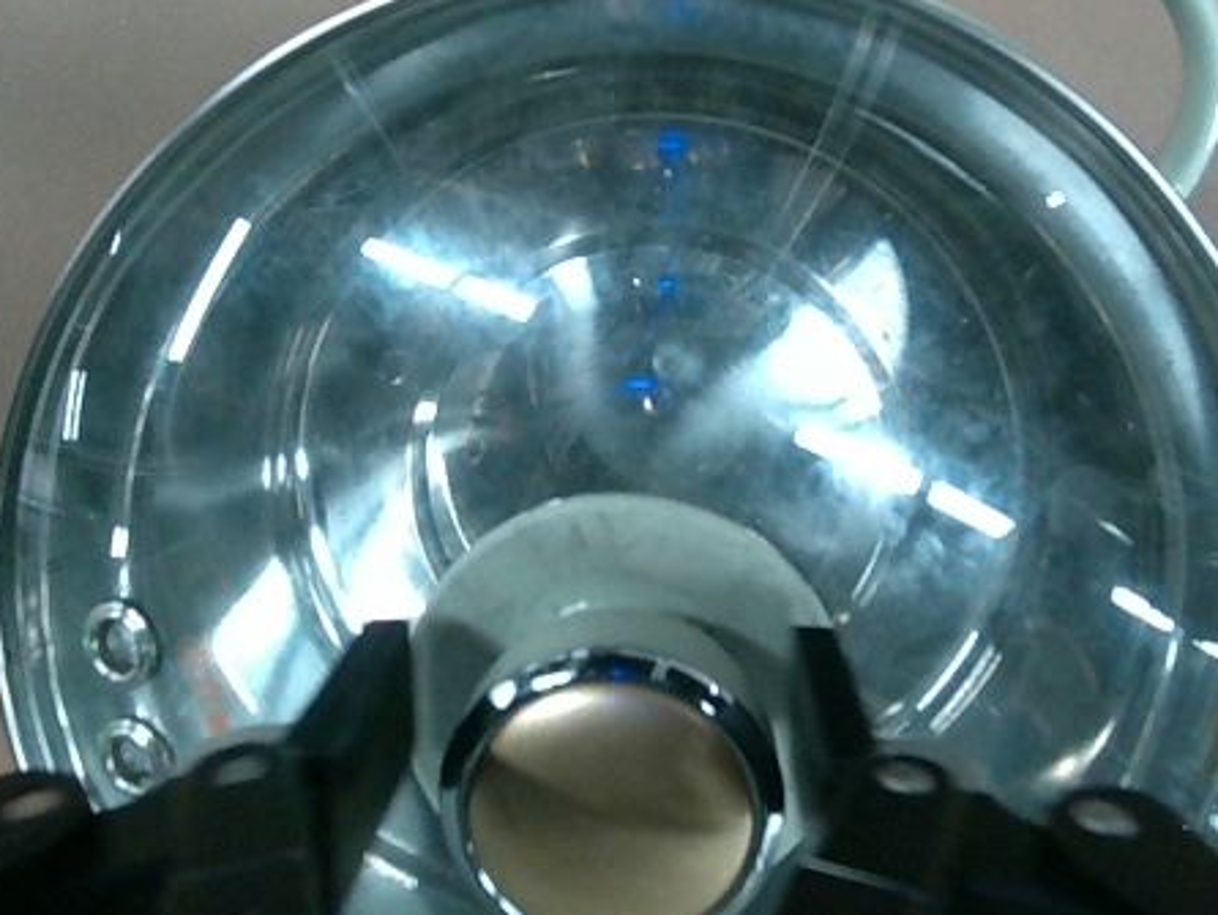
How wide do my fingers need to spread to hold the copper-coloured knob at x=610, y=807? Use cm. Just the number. 4
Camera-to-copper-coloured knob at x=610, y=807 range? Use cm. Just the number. 14
